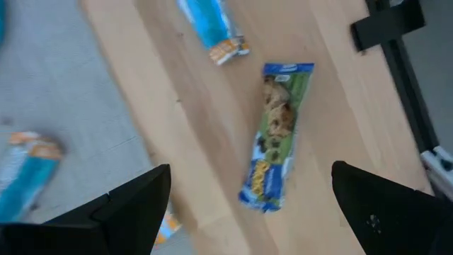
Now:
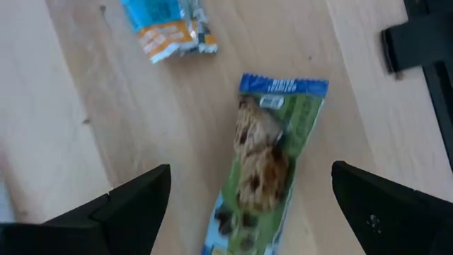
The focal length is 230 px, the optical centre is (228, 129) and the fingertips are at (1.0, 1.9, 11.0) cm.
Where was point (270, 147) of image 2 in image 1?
[283, 103]
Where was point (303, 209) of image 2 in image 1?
[307, 140]
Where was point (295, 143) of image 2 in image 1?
[297, 99]
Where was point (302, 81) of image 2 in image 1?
[300, 64]
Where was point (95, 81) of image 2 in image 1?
[181, 78]
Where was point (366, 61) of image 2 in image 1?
[341, 45]
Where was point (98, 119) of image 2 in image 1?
[184, 99]
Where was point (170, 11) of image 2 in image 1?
[223, 35]
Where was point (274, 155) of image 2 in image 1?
[286, 107]
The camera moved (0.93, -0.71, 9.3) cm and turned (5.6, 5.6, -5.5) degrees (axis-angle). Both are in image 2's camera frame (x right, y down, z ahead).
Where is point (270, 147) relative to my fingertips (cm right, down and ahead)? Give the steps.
In image 1: (283, 103)
Lens distortion: small
With the camera's turn undone = (283, 103) rotated by (-5.6, -5.6, 5.5) degrees = (261, 130)
Shift in y = 130 − 147 = -17 px
Pixels from centre = 130 − 129 = 1 px
Depth = (focal length × move down − pixels from centre × move ahead) / shift = (230 × (-0.71) − 1 × 9.3) / (-17) = (-163.3 − 9.3) / (-17) = -172.6 / (-17) = 10.2 cm
Right of the camera = (x − centre x) × depth / focal length = (270 − 228) × 10.2 / 230 = 1.9 cm
Down from the camera = (y − centre y) × depth / focal length = (147 − 129) × 10.2 / 230 = 0.8 cm
From the fingertips = (right, down, depth) − fingertips = (1.9, 0.8, 10.2) − (1.0, 1.9, 11.0) = (0.9, -1.1, -0.8) cm
Would the fingertips close on that exact spot? maybe
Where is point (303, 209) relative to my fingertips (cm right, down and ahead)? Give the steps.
In image 1: (307, 140)
Lens distortion: small
With the camera's turn undone = (307, 140) rotated by (-5.6, -5.6, 5.5) degrees = (281, 168)
Shift in y = 168 − 209 = -41 px
Pixels from centre = 168 − 129 = 39 px
Depth = (focal length × move down − pixels from centre × move ahead) / shift = (230 × (-0.71) − 39 × 9.3) / (-41) = (-163.3 − 362.7) / (-41) = -526 / (-41) = 12.8 cm
Right of the camera = (x − centre x) × depth / focal length = (303 − 228) × 12.8 / 230 = 4.2 cm
Down from the camera = (y − centre y) × depth / focal length = (209 − 129) × 12.8 / 230 = 4.5 cm
From the fingertips = (right, down, depth) − fingertips = (4.2, 4.5, 12.8) − (1.0, 1.9, 11.0) = (3.2, 2.6, 1.8) cm
Would the fingertips close on that exact spot? no
